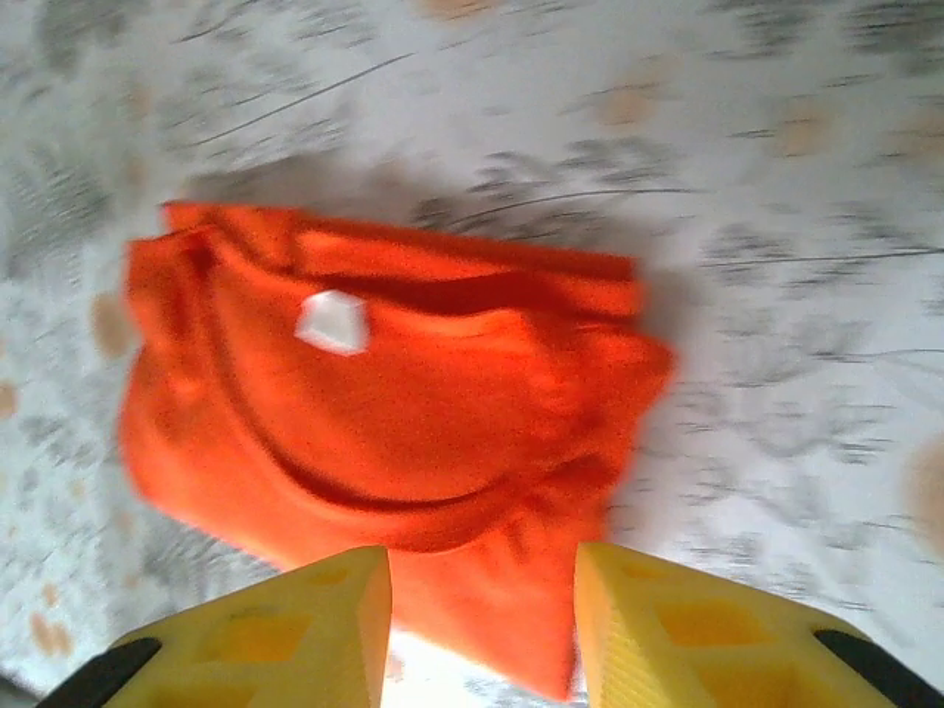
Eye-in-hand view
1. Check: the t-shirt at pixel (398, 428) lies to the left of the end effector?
Yes.
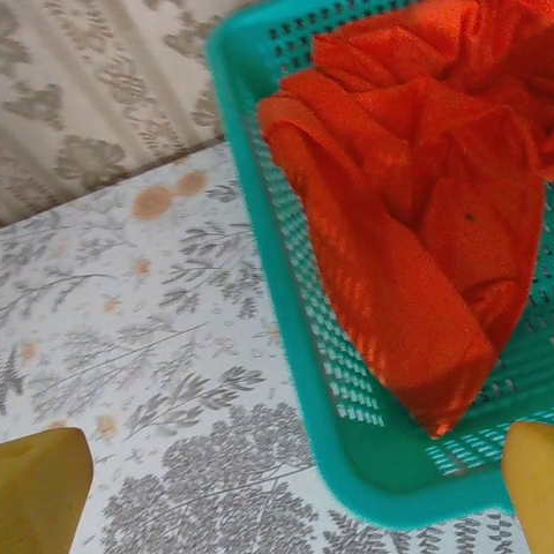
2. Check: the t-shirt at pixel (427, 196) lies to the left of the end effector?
No.
